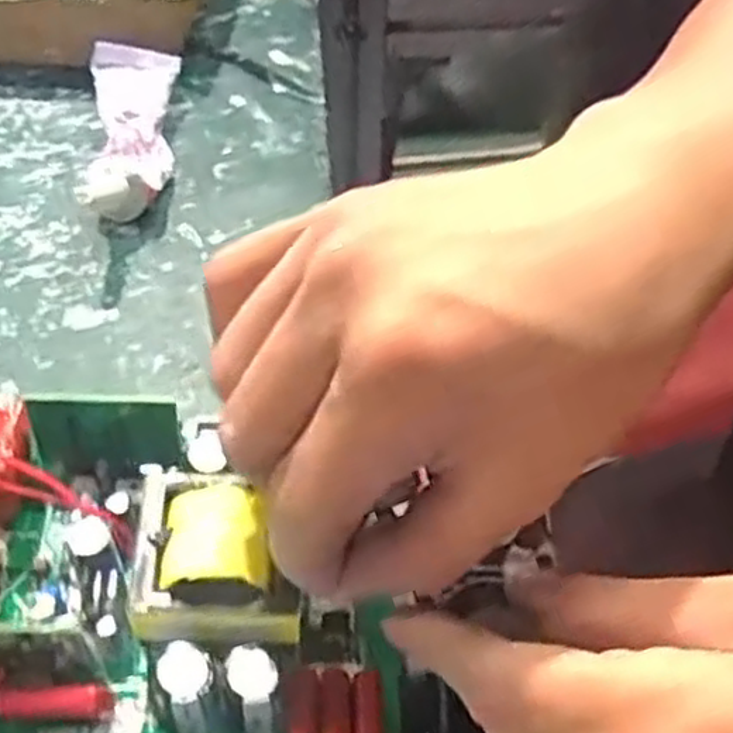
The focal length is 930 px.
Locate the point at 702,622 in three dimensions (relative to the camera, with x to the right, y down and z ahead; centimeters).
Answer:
(7.6, 5.9, 21.3)

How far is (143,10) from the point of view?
43.9cm

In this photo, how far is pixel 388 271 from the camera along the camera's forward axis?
19.0 cm

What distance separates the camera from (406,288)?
18.8cm

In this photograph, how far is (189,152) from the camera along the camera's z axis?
41.4 cm

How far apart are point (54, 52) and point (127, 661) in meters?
0.314

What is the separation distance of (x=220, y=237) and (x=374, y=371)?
0.214m

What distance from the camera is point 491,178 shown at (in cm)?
22.7

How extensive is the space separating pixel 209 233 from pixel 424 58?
0.252m

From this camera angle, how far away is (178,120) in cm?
43.0

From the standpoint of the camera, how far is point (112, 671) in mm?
248

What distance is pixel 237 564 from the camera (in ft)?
0.766

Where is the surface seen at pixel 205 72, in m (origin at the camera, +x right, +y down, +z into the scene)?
(-0.078, -0.137, 0.457)

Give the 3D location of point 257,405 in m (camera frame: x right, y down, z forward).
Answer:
(-0.025, 0.009, 0.206)

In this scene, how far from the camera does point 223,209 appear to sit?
39.1 cm
